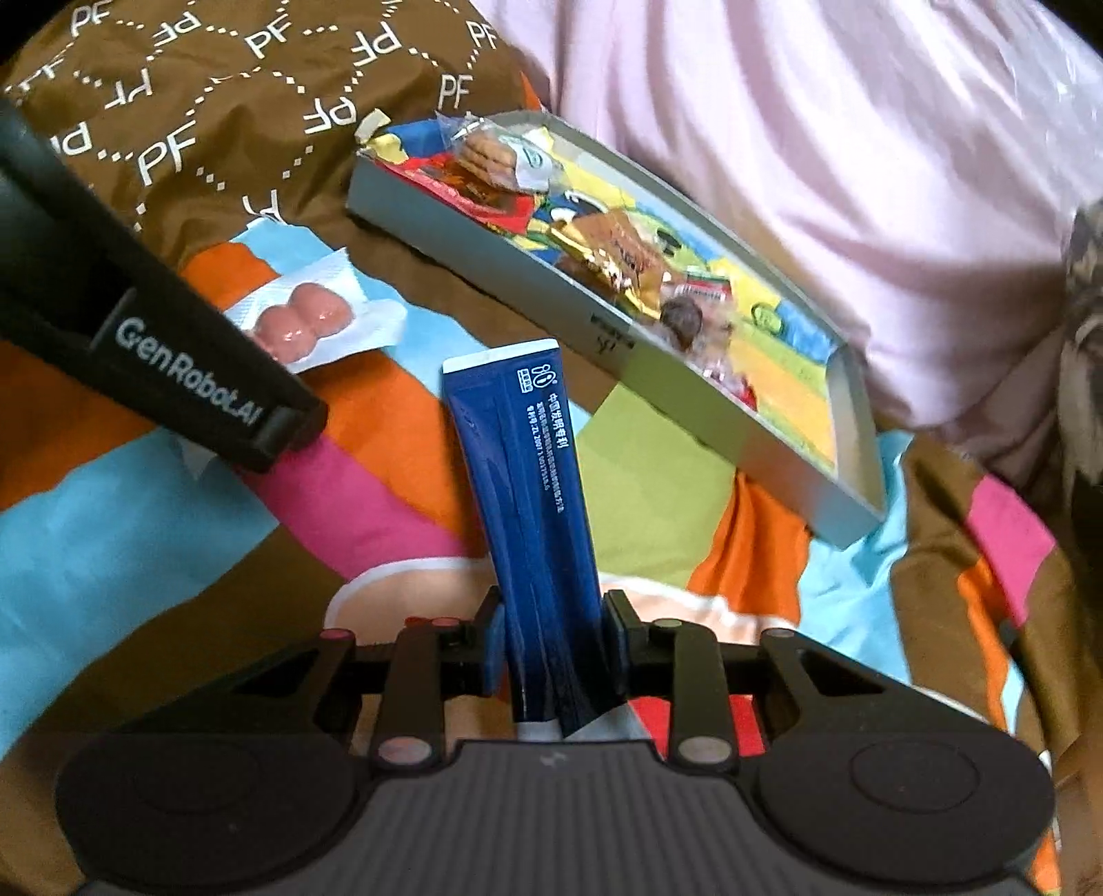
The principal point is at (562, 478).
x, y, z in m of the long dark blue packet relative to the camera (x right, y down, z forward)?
[-0.015, -0.026, 0.158]
